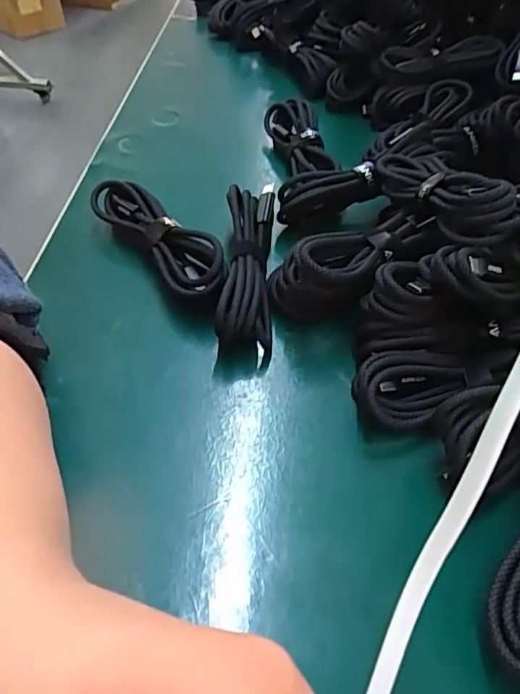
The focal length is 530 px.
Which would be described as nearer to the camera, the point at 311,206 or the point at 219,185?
the point at 311,206

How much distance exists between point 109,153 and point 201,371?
0.21 m

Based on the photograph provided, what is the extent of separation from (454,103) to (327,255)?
0.24 m

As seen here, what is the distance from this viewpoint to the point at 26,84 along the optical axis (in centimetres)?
199.5

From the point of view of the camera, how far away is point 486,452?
124 mm

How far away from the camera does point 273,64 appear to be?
515mm

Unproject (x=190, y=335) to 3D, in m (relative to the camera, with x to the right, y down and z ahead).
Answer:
(-0.035, -0.006, 0.272)

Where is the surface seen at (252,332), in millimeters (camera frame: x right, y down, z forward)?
(-4, -7, 255)

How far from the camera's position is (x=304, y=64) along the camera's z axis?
1.498 ft

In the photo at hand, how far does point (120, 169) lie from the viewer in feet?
1.25

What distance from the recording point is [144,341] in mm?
271

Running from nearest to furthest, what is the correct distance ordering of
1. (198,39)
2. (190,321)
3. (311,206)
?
1. (190,321)
2. (311,206)
3. (198,39)

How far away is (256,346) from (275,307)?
3.2 centimetres

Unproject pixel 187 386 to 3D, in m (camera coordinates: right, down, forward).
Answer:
(-0.035, 0.019, 0.258)

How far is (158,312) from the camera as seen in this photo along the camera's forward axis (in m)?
0.28

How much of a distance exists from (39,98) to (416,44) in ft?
6.49

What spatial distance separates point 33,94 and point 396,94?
2004 millimetres

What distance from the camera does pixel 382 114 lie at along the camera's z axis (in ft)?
1.40

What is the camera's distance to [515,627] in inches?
6.75

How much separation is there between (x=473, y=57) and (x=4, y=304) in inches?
16.39

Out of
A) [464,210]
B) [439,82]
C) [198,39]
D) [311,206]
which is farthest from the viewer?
[198,39]

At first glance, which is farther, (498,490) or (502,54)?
(502,54)

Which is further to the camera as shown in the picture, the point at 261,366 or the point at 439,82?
the point at 439,82
